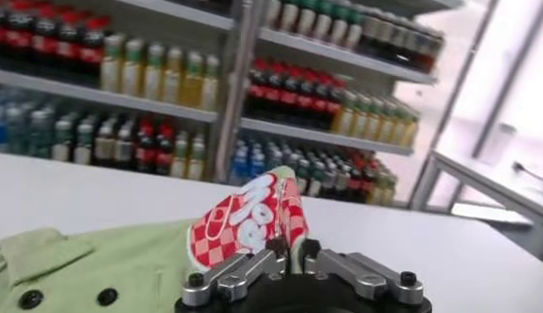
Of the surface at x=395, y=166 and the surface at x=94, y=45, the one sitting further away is the surface at x=395, y=166.
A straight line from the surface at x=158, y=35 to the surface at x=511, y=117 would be 2.43 metres long.
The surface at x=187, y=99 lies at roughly 1.28 metres from the camera.
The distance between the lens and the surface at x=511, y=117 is 2.31 metres.
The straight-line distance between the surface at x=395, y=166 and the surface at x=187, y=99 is 1.34 metres.
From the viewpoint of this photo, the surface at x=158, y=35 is 1.42 metres away.
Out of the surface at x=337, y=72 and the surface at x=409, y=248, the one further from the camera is the surface at x=337, y=72.
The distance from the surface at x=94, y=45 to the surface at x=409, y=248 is 1.18 metres.
